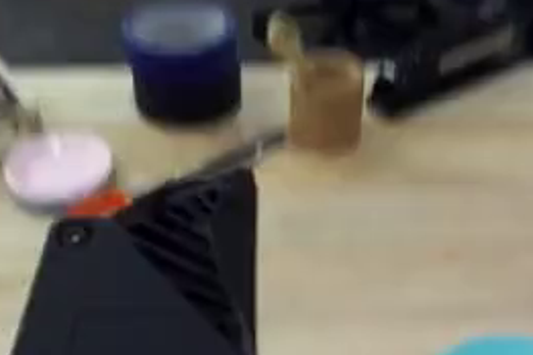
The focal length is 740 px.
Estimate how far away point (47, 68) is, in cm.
258.8
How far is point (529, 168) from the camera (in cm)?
57.7
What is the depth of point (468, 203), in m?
0.542
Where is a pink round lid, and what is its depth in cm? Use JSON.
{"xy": [62, 162], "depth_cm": 57.3}
